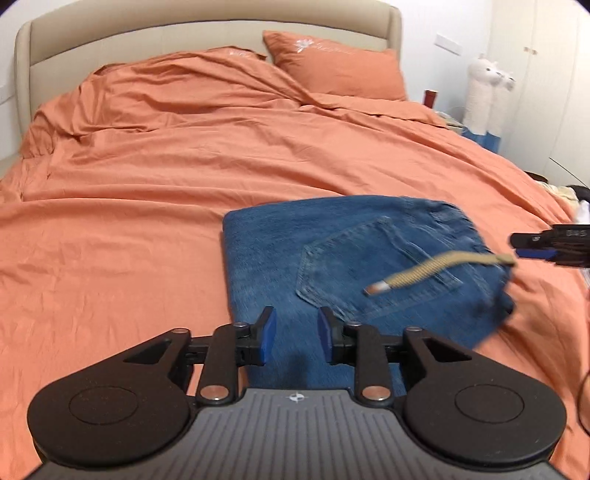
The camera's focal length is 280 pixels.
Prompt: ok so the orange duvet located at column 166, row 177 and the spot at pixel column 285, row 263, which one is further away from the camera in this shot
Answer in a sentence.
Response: Given the orange duvet located at column 166, row 177 and the spot at pixel column 285, row 263, the farther one from the lens is the orange duvet located at column 166, row 177.

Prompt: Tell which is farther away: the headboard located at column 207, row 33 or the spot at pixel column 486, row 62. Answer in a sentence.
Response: Given the headboard located at column 207, row 33 and the spot at pixel column 486, row 62, the farther one from the lens is the spot at pixel column 486, row 62.

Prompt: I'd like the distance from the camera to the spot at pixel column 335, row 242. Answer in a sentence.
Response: The camera depth at the spot at pixel column 335, row 242 is 29.8 cm.

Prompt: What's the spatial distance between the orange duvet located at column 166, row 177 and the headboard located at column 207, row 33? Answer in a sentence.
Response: The straight-line distance between the orange duvet located at column 166, row 177 and the headboard located at column 207, row 33 is 87.1 cm.

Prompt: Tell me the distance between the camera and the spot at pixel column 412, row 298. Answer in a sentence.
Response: The spot at pixel column 412, row 298 is at a depth of 23.7 cm.

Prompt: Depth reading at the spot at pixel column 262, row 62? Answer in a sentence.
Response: Relative to the camera, the spot at pixel column 262, row 62 sits at a depth of 76.6 cm.

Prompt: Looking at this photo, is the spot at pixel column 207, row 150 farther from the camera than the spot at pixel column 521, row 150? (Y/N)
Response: N

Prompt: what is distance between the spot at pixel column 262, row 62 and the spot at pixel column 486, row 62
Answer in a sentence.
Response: Taking depth into account, the spot at pixel column 262, row 62 and the spot at pixel column 486, row 62 are 148.2 cm apart.

